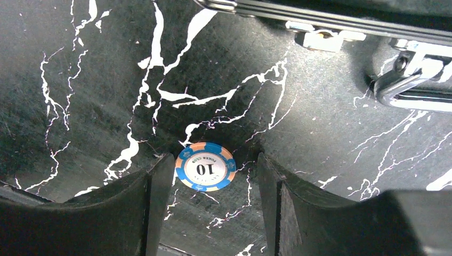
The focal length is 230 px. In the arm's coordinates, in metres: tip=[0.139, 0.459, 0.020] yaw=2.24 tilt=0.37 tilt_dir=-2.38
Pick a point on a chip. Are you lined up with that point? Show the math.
Chip: pixel (206, 169)
Going straight down, the gripper lands at: (214, 157)
Error right in the picture ≈ -0.005 m
Error up in the picture ≈ -0.009 m
Picture right, in the arm's axes = (cos(yaw), sin(yaw)) = (cos(2.24), sin(2.24)) = (-0.620, 0.784)
Picture up, in the arm's axes = (-sin(yaw), cos(yaw)) = (-0.784, -0.620)
Move = error right × picture right + error up × picture up = -0.005 × (-0.620, 0.784) + (-0.009) × (-0.784, -0.620) = (0.010, 0.002) m
Goal = tip + move = (0.139, 0.459) + (0.010, 0.002) = (0.149, 0.461) m
Distance to move = √(0.010² + 0.002²) = 0.010 m
Lined up (within 0.02 m)? 0.010 < 0.02, so yes
